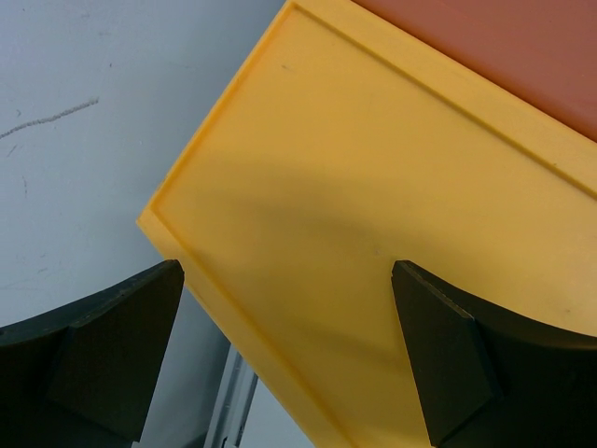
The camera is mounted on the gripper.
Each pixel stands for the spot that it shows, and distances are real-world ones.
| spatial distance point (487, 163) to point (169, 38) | 28.2 centimetres |
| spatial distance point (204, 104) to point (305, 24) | 21.1 centimetres |
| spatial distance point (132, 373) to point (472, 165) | 14.0 centimetres |
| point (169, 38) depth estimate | 30.6 centimetres |
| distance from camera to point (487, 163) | 14.1 centimetres |
